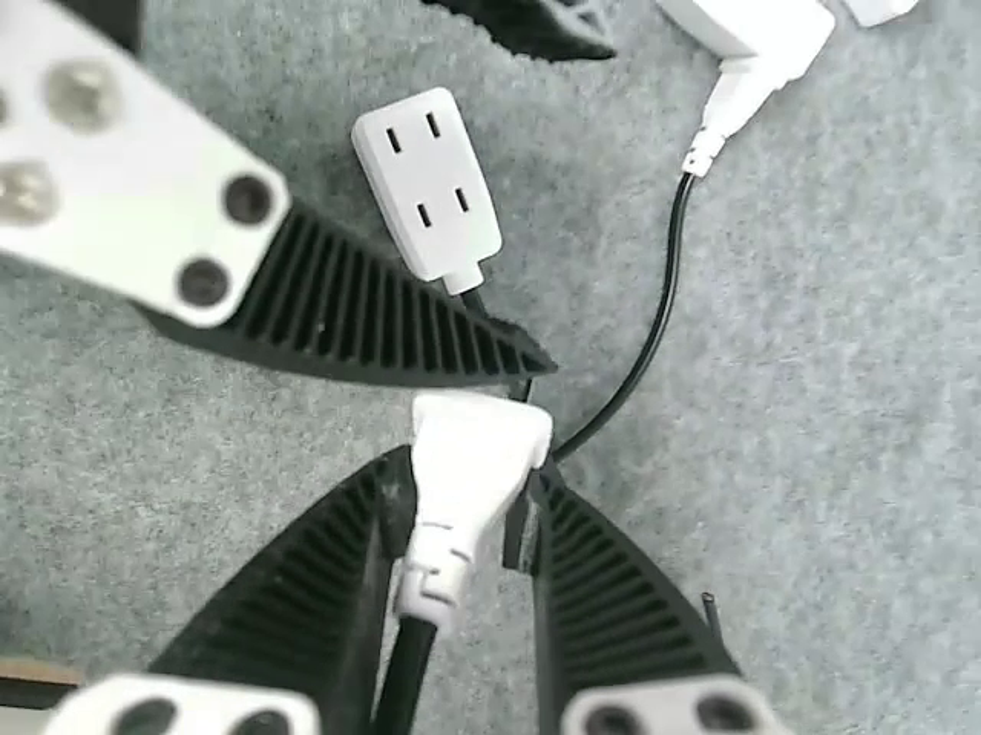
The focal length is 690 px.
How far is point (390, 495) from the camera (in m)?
0.112
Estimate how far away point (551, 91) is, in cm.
22.2
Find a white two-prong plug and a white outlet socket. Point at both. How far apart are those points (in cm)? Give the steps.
White two-prong plug: pixel (474, 460), depth: about 11.5 cm
White outlet socket: pixel (425, 179), depth: about 19.7 cm
Difference in the image plane: about 7.1 cm
Depth difference = 19.7 - 11.5 = 8.2 cm
Distance = sqrt(difference in the image plane^2 + depth difference^2) = sqrt(7.1^2 + 8.2^2) = 10.8 cm
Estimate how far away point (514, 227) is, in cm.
22.7
